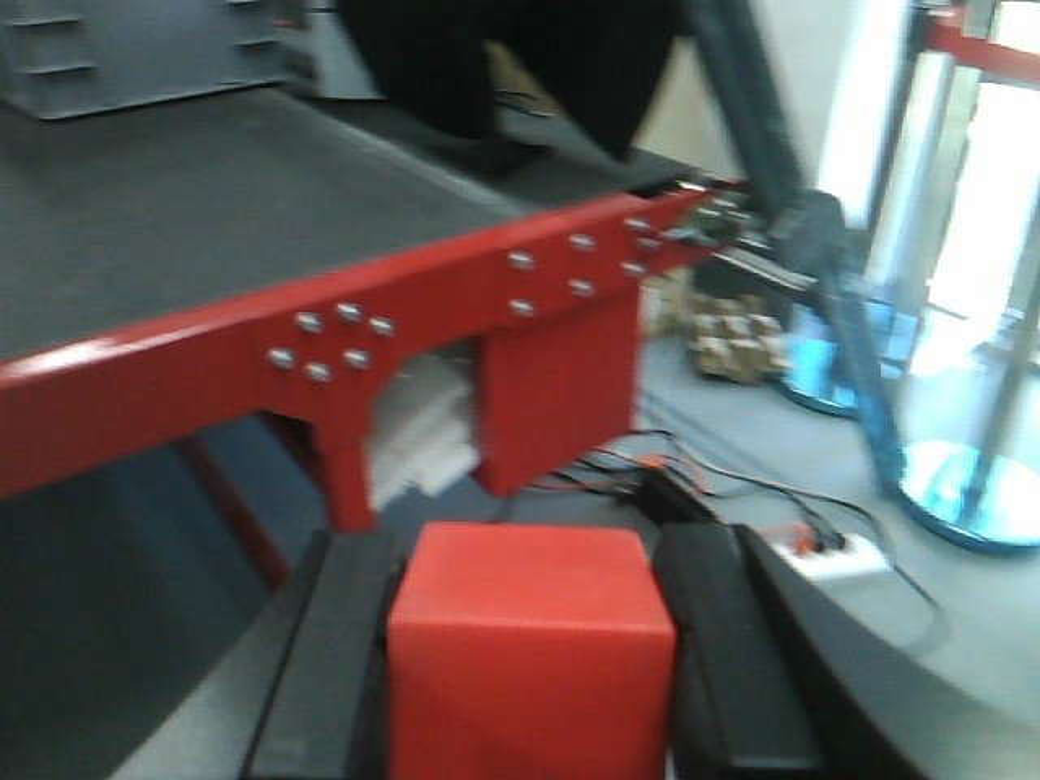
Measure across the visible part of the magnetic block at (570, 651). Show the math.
True span ≈ 3.3 cm
Edge pixels: (389, 651), (673, 651)
Span in pixels = 673 - 389 = 284 px
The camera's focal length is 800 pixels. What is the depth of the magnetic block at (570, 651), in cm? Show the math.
Distance from the camera = focal length * true span / span in pixels = 800 * 3.3 / 284 = 9.3 cm
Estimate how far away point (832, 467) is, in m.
1.554
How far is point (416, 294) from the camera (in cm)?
76.6
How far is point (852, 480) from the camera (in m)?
1.517
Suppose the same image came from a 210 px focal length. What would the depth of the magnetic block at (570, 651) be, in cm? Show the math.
Distance from the camera = focal length * true span / span in pixels = 210 * 3.3 / 284 = 2.4 cm
